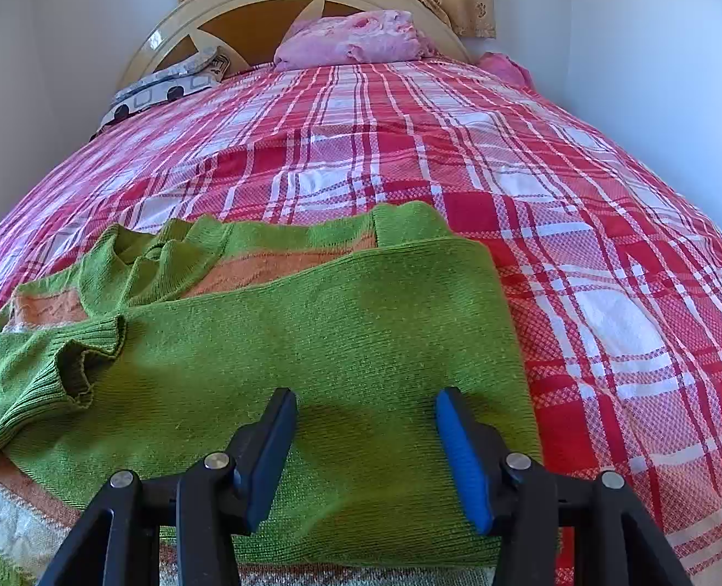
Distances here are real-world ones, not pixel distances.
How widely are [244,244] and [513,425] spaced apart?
0.176 m

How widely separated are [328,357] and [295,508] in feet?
0.194

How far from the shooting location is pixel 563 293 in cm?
15.7

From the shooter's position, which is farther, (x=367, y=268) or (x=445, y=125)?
(x=445, y=125)

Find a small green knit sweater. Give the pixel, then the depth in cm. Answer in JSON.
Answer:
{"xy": [305, 347], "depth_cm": 13.4}

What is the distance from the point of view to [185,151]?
1.333 feet

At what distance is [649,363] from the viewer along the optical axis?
4.47 inches

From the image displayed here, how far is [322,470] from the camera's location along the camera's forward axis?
102 millimetres

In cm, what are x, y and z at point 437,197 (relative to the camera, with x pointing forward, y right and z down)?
(21.9, 5.2, -6.5)

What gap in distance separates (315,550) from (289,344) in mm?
82

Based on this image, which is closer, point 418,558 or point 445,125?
point 418,558

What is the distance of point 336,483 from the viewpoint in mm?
97

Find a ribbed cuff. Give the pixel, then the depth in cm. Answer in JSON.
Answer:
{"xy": [82, 364], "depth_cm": 12.5}

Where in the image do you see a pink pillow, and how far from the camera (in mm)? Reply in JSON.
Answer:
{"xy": [355, 39], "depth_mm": 923}

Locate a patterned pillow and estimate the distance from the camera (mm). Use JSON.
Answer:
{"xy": [169, 82], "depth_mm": 1035}

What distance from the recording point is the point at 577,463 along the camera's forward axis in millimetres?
90

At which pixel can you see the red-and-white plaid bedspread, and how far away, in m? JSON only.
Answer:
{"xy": [607, 260], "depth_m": 0.170}

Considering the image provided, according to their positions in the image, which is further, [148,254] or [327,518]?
[148,254]

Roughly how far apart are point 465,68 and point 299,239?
39.31 inches

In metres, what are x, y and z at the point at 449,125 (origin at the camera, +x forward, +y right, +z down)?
(0.342, 0.100, -0.194)

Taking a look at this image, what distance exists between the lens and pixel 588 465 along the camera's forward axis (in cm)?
8.8

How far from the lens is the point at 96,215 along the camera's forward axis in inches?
11.52
